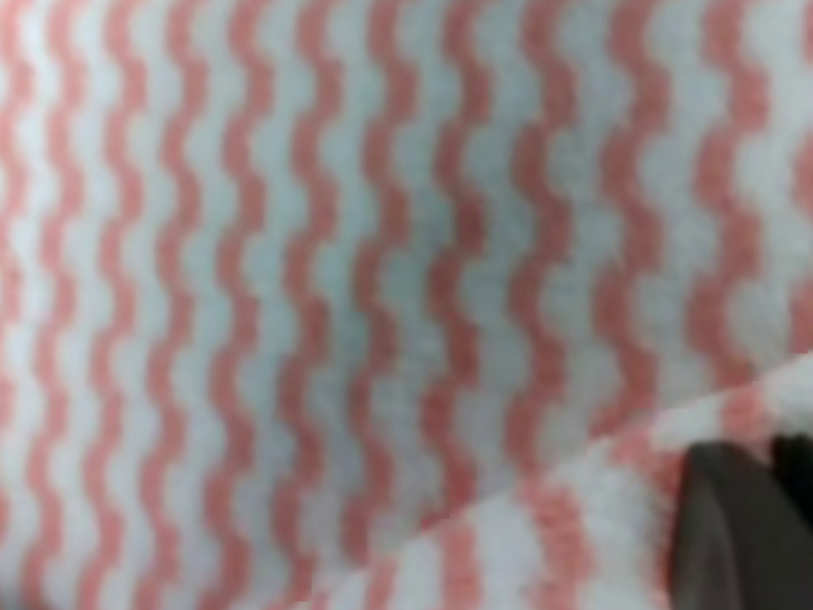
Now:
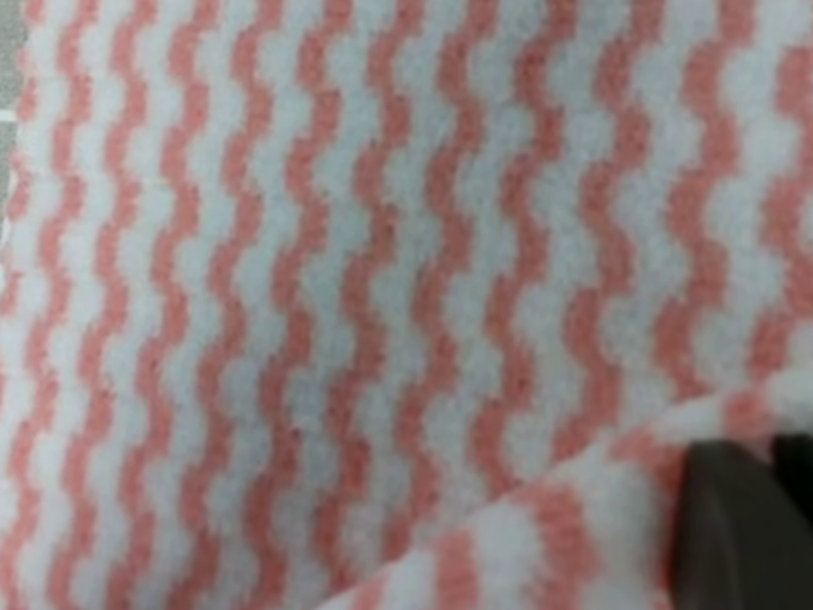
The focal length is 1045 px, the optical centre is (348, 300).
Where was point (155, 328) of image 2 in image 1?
[113, 210]
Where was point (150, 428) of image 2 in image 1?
[114, 309]
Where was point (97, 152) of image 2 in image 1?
[45, 39]
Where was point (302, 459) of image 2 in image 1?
[262, 325]
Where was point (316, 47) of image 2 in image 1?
out of view
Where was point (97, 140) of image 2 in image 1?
[44, 27]
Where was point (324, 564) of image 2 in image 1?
[289, 426]
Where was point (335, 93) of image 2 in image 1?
out of view
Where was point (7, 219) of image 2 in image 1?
out of view
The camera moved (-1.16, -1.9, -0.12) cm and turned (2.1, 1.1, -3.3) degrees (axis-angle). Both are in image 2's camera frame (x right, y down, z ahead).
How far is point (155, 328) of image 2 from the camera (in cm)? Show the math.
Same point in image 1: (113, 210)
Lens distortion: small
Corrected for the turn = (113, 210) rotated by (-2.1, -1.1, 3.3) degrees = (97, 234)
Shift in y = 234 − 328 = -94 px
Pixels from centre = 234 − 300 = -66 px
Depth = (focal length × move down − pixels from centre × move ahead) ÷ shift = (1045 × (-1.9) − (-66) × (-0.12)) ÷ (-94) = (-1985.5 − 7.92) ÷ (-94) = -1993.42 ÷ (-94) = 21.2 cm
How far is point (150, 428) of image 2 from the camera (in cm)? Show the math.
Same point in image 1: (114, 309)
Lens distortion: small
Corrected for the turn = (114, 309) rotated by (-2.1, -1.1, 3.3) degrees = (91, 333)
Shift in y = 333 − 428 = -95 px
Pixels from centre = 333 − 300 = 33 px
Depth = (focal length × move down − pixels from centre × move ahead) ÷ shift = (1045 × (-1.9) − 33 × (-0.12)) ÷ (-95) = (-1985.5 − (-3.96)) ÷ (-95) = -1981.54 ÷ (-95) = 20.9 cm
